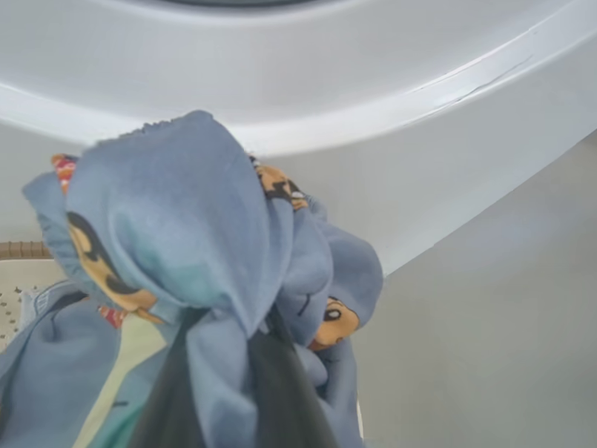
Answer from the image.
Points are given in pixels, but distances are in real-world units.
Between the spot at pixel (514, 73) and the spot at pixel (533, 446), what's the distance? About 49.5 centimeters apart.
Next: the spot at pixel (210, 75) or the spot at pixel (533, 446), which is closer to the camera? Should be the spot at pixel (210, 75).
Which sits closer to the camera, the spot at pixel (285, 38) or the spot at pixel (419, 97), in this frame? The spot at pixel (285, 38), by the look of it.
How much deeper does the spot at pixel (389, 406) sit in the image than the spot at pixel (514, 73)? 22.5 centimeters behind.
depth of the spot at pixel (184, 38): I'd say 16.6 centimeters.
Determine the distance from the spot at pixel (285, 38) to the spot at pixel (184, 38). Around 4.9 centimeters, point to point.
